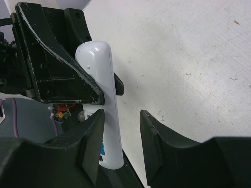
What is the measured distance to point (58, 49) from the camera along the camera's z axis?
148 mm

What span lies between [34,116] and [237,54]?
597 millimetres

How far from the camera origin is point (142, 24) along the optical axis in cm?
39.8

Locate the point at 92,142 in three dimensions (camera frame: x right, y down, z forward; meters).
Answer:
(-0.019, 0.029, 0.091)

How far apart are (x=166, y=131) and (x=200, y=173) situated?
51 mm

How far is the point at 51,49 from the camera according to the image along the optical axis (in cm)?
14.4

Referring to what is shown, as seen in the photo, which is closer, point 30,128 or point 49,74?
point 49,74

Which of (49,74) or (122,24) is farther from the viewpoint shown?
(122,24)

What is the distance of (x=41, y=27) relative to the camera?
0.150m

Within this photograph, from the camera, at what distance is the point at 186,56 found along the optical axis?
0.327m

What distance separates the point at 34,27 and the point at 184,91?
27.5cm

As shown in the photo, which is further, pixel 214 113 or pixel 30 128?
pixel 30 128

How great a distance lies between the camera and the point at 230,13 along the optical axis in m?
0.303

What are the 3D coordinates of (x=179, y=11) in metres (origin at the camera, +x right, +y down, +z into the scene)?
(0.128, -0.190, 0.355)

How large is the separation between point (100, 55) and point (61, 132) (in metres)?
0.383

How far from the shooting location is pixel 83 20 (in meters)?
0.189

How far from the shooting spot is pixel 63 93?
165 mm
